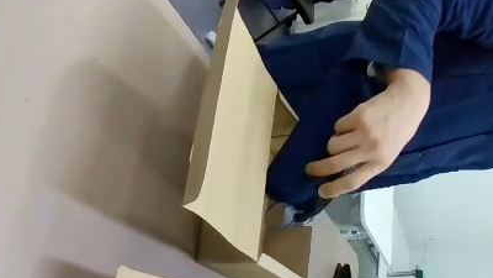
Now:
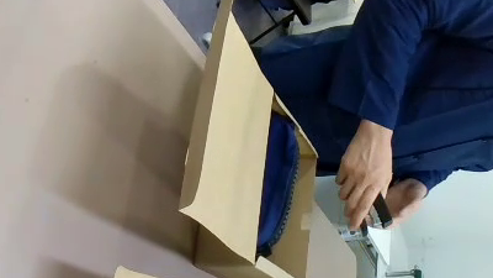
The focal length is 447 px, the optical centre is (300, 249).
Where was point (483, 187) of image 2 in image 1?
[484, 188]
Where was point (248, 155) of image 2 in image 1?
[251, 153]
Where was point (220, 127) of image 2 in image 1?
[223, 126]
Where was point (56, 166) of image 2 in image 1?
[57, 163]
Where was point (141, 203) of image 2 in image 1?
[143, 201]
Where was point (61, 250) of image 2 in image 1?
[62, 248]
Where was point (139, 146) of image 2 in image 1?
[142, 144]
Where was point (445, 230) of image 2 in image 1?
[446, 230]
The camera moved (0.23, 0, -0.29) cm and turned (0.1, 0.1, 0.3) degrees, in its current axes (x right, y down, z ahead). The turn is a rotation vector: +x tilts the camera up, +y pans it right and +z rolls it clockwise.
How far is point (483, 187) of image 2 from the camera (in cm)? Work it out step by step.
Match in image 1: (484, 188)
Lens distortion: too large to triangulate
Depth ~ 310.6 cm
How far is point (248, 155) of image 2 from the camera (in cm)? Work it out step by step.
Match in image 1: (251, 153)
Lens distortion: small
Corrected for the turn = (251, 153) rotated by (-0.1, -0.1, -0.3) degrees = (250, 154)
Shift in x = 250 - 248 = 2 px, too small to triangulate
Depth ~ 49.5 cm
